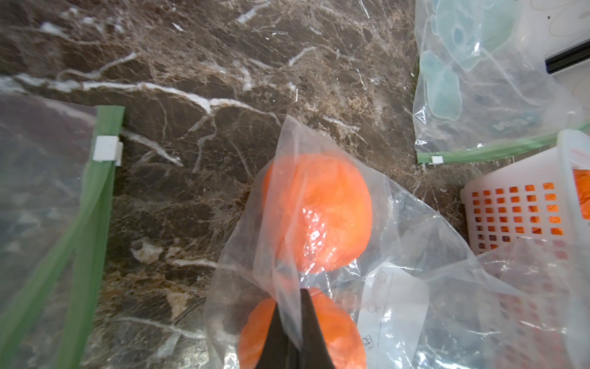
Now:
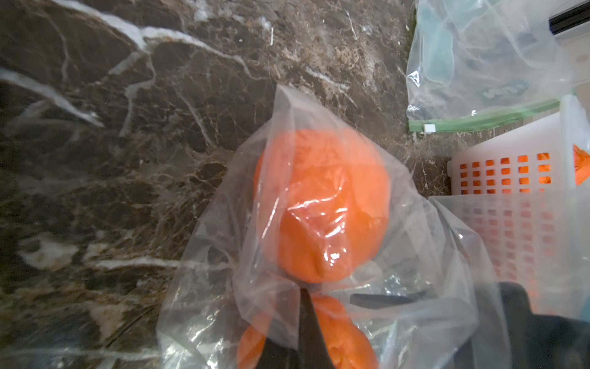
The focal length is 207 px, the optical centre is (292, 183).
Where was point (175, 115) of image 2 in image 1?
[228, 157]
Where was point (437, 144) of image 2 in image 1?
[448, 173]
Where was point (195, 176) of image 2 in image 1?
[239, 201]
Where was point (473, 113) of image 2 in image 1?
[479, 145]
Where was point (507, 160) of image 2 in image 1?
[516, 189]
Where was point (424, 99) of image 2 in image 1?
[431, 134]
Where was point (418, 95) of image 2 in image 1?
[425, 131]
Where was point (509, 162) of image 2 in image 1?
[518, 191]
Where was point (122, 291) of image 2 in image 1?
[187, 283]
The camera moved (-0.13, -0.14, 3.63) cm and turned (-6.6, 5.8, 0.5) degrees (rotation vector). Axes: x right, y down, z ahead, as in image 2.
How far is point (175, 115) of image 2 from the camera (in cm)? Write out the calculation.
Match in image 1: (228, 157)
Lens distortion: small
Corrected for the turn = (228, 157) rotated by (6.6, -5.8, -0.5) degrees = (202, 131)
Disparity in x = 202 - 175 = 27 px
Pixels from centre = 202 - 292 = -90 px
Depth = (focal length * move right - pixels from centre * move ahead) / disparity = (207 * (-0.13) - (-90) * 3.63) / 27 = (-26.91 - (-326.7)) / 27 = 299.79 / 27 = 11.1 cm
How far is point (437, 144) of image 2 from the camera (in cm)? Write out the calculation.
Match in image 1: (448, 173)
Lens distortion: small
Corrected for the turn = (448, 173) rotated by (6.6, -5.8, -0.5) degrees = (419, 149)
Disparity in x = 419 - 437 = -18 px
Pixels from centre = 419 - 292 = 127 px
Depth = (focal length * move right - pixels from centre * move ahead) / disparity = (207 * (-0.13) - 127 * 3.63) / (-18) = (-26.91 - 461.01) / (-18) = -487.92 / (-18) = 27.1 cm
